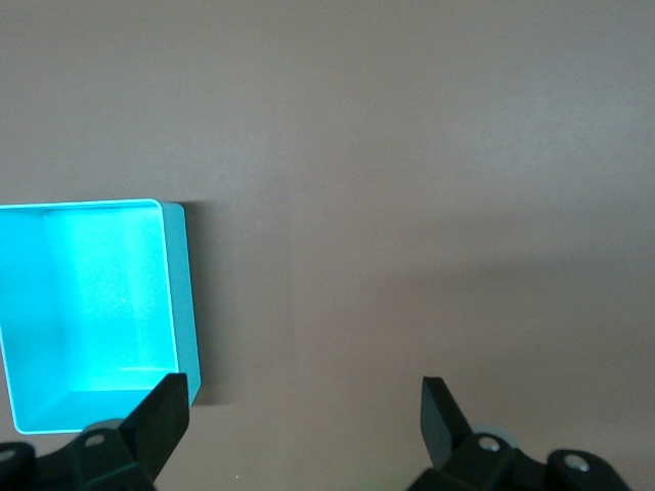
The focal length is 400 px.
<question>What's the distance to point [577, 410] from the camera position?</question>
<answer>0.647 meters</answer>
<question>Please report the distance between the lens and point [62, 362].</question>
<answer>0.642 meters</answer>
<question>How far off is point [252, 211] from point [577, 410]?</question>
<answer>0.619 meters</answer>
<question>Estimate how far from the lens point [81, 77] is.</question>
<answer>0.576 meters</answer>
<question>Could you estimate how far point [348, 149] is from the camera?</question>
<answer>0.588 meters</answer>
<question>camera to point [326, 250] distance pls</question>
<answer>0.611 meters</answer>
